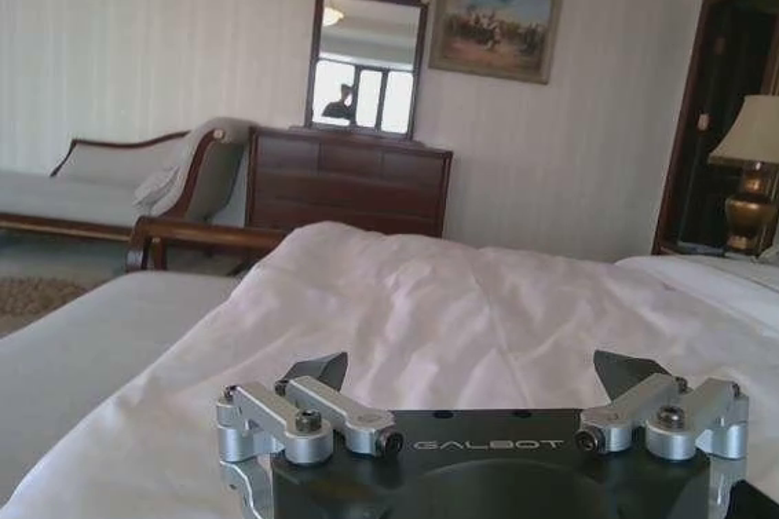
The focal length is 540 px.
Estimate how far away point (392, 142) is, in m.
3.126
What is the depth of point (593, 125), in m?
3.651
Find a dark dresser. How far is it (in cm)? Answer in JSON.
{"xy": [375, 183], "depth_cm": 311.9}
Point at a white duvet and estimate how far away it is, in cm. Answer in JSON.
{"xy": [442, 324], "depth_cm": 92.9}
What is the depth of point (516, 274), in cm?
135.0
